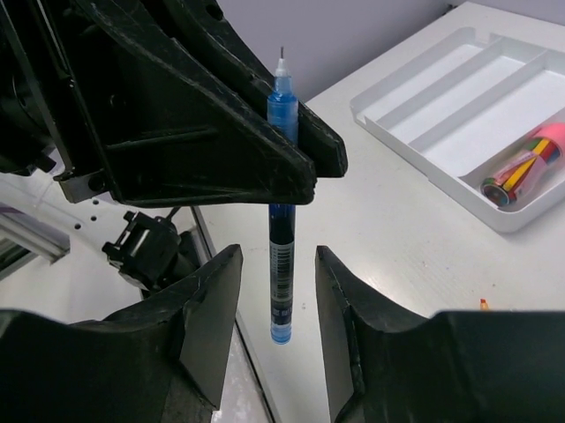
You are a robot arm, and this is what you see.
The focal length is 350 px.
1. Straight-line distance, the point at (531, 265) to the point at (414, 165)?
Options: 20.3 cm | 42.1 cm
20.3 cm
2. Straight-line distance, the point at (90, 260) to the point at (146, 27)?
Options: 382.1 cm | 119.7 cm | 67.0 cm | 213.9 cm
67.0 cm
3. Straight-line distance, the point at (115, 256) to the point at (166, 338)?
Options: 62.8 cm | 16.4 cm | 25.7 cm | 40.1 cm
40.1 cm
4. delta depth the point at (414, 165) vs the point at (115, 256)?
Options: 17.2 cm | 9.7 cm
9.7 cm
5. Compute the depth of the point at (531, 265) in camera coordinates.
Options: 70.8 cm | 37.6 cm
37.6 cm
